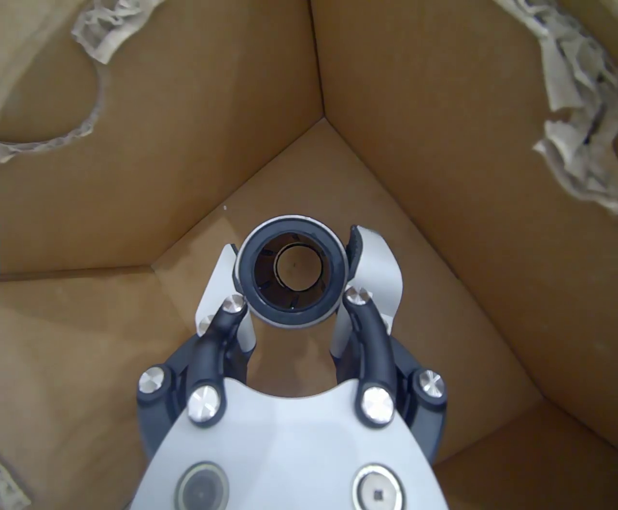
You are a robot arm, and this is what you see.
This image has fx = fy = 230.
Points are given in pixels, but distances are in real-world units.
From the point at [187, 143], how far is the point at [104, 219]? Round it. Close to 3 in.
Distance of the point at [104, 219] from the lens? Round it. Roughly 5 in.
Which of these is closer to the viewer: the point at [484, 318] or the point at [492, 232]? The point at [492, 232], by the look of it.
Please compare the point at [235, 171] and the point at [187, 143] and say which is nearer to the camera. It's the point at [187, 143].
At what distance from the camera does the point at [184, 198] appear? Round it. 7 in or so.
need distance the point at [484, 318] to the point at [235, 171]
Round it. About 9 in, straight-line.
